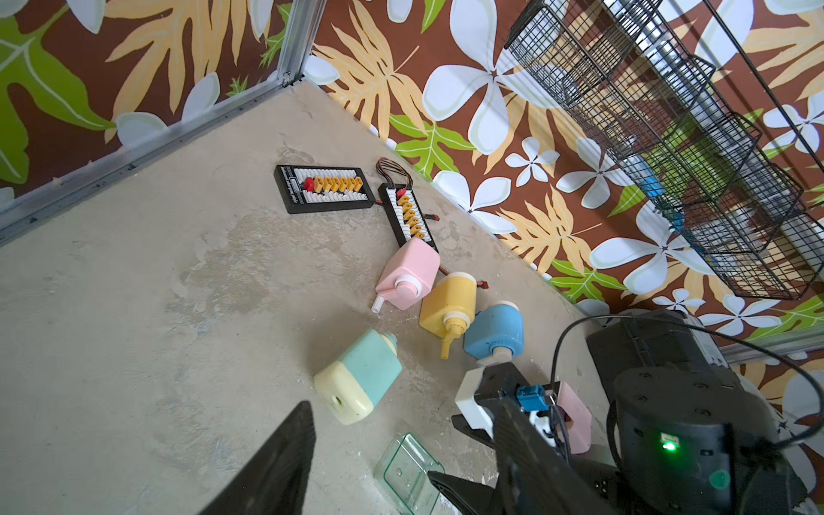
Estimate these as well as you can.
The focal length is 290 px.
Would you say the pink sharpener located at column 410, row 271 is less than 6 inches from the gripper's fingertips? Write 1 for yes and 0 for no.
0
